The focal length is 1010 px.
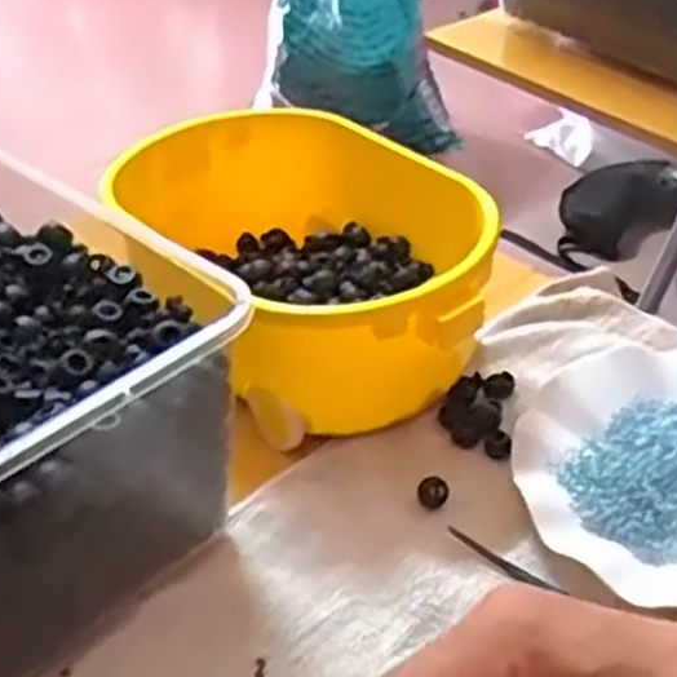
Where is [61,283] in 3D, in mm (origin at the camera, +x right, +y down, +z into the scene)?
(-127, -26, 486)

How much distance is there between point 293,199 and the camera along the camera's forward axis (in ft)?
2.25

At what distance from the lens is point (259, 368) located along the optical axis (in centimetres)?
52.1

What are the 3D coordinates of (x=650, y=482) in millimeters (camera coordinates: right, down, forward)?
(159, 74, 500)

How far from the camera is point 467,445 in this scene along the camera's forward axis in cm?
55.1

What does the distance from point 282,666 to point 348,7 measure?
4.564 feet

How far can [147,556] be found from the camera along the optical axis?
0.49 meters

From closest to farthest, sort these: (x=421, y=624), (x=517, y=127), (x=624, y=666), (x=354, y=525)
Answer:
(x=624, y=666), (x=421, y=624), (x=354, y=525), (x=517, y=127)

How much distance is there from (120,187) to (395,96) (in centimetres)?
131.8

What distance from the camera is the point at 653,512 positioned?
48.7cm

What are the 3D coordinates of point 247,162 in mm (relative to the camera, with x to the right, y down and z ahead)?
(-59, -116, 673)

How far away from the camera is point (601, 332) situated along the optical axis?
0.60 m

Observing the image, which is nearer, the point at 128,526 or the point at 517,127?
the point at 128,526

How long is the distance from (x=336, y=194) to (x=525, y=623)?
1.410ft

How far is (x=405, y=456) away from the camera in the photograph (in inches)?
21.31

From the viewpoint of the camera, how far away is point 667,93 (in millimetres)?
981

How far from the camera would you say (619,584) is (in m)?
0.46

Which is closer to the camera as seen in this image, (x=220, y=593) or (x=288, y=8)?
(x=220, y=593)

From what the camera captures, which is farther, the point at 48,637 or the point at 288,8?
the point at 288,8

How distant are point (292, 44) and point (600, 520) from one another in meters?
1.44

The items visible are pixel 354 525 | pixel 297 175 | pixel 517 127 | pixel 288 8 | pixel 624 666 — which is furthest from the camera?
pixel 517 127

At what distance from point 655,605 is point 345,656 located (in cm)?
14.4

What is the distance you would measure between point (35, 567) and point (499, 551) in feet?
0.70
